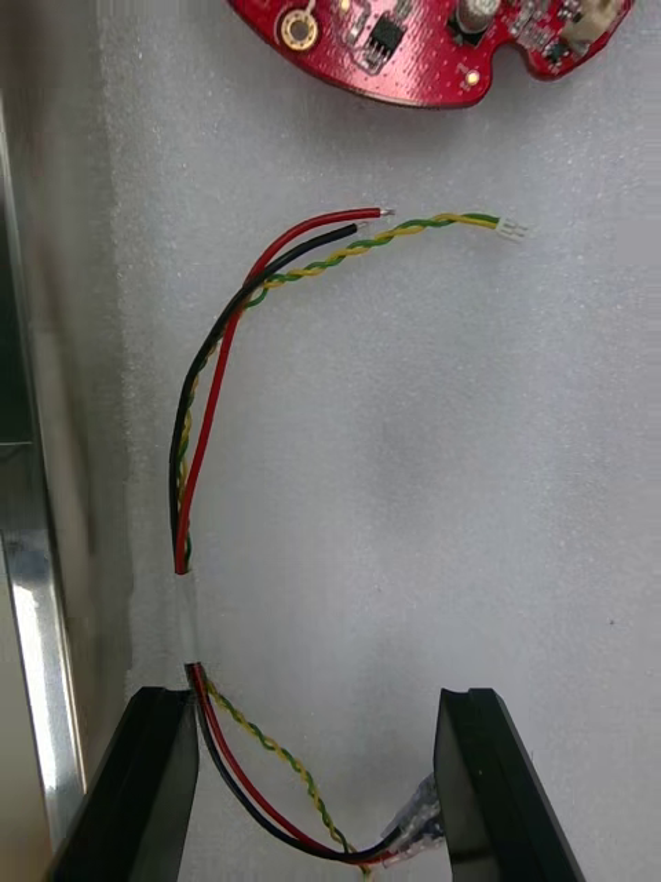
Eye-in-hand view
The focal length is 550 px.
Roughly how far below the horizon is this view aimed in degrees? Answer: 76 degrees
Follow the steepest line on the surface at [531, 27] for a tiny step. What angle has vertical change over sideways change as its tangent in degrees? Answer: 2 degrees
